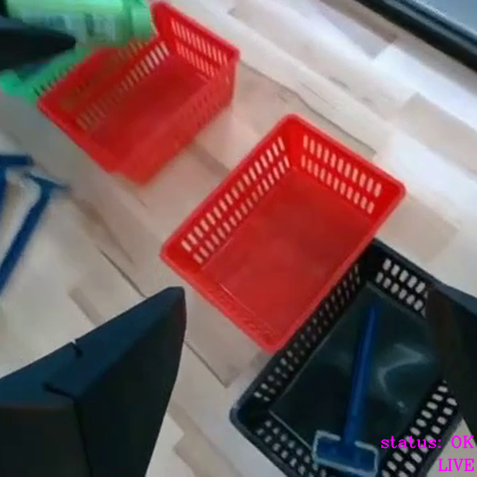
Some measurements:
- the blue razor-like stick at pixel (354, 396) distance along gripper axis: 14.9 centimeters
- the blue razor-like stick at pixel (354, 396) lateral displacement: 4.5 centimeters right
